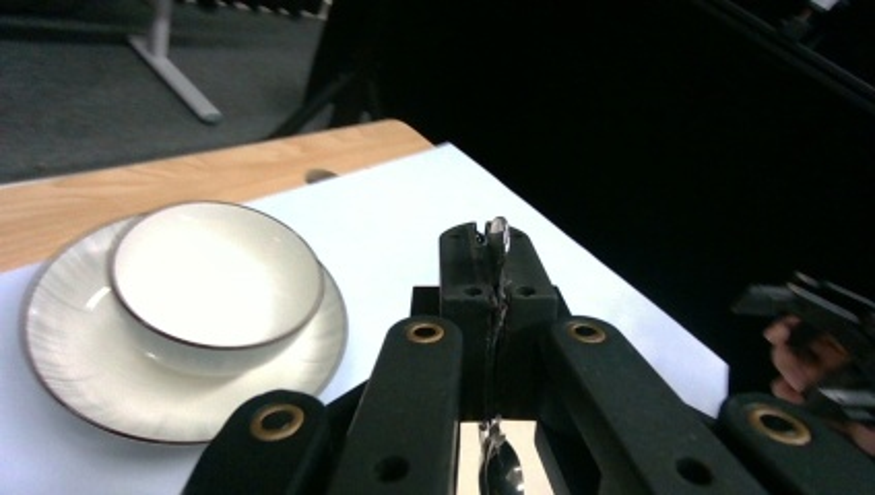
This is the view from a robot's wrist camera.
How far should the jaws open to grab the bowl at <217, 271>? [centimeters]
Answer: 10.6 cm.
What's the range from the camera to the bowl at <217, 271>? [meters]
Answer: 0.298 m.
